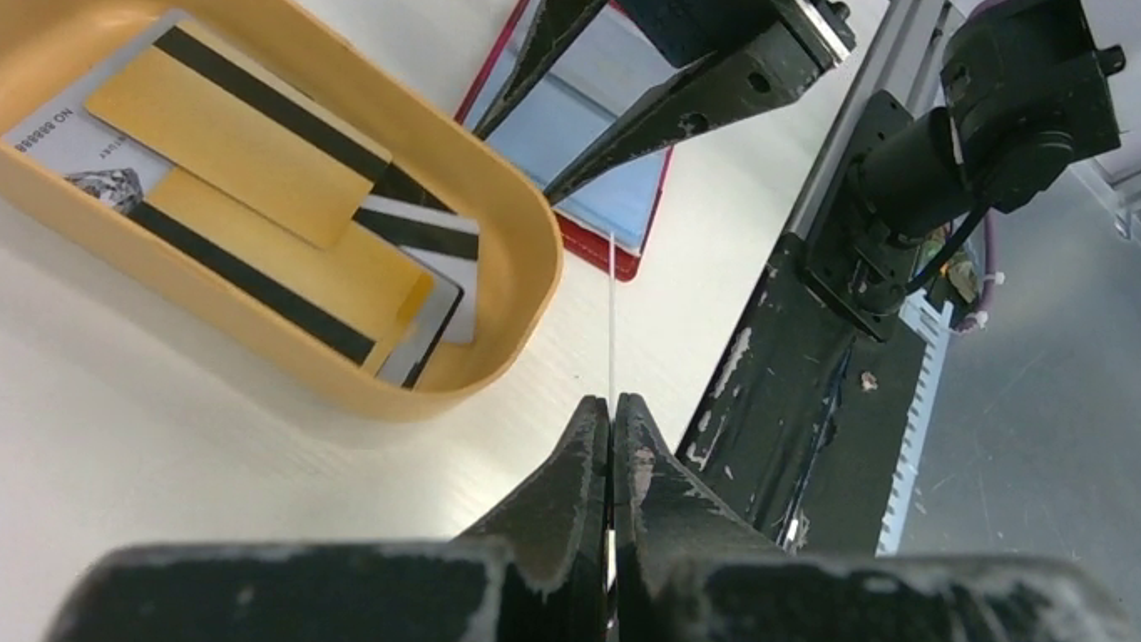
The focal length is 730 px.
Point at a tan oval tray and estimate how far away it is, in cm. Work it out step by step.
Location: (56, 2)
Endpoints: (156, 290), (319, 24)
Span in the image = √((319 − 156)² + (290 − 24)²) = 312 px
Real span ≈ 10.9 cm
Distance from the camera = focal length × real span / span in the image = 730 × 10.9 / 312 = 25.5 cm
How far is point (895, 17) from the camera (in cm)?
57.5
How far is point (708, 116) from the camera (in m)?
0.232
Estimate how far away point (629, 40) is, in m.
0.387
